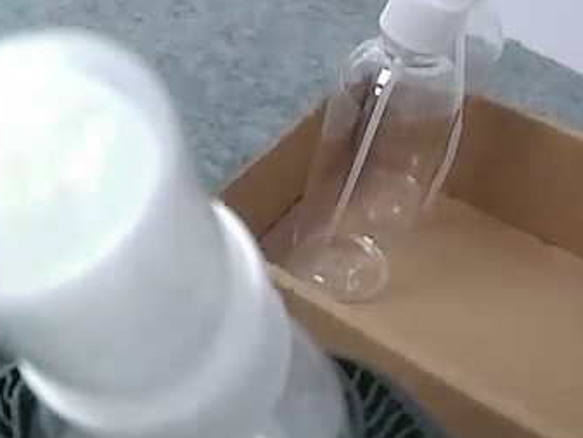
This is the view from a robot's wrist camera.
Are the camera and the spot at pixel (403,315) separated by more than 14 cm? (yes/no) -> yes
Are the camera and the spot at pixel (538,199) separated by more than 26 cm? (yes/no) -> yes
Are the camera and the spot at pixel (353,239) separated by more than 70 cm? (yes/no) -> no
